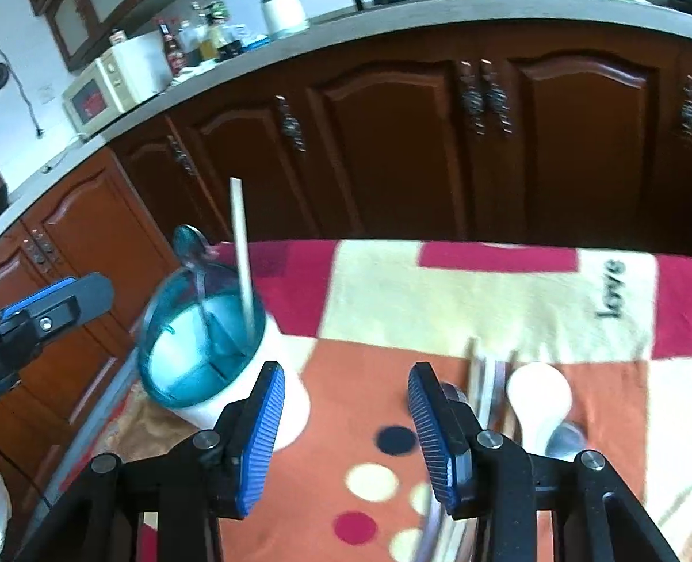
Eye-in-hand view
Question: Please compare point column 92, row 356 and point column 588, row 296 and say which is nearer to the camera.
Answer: point column 588, row 296

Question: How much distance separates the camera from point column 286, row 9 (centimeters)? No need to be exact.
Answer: about 67 cm

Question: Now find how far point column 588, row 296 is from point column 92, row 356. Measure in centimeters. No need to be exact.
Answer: about 137 cm

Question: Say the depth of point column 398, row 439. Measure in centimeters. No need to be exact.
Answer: about 27 cm

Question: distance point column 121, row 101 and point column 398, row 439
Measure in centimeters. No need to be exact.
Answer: about 147 cm

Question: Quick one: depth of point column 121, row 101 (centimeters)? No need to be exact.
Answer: about 106 cm

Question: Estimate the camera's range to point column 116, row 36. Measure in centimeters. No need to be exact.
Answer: about 92 cm

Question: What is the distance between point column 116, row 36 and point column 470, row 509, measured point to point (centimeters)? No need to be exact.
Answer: about 161 cm

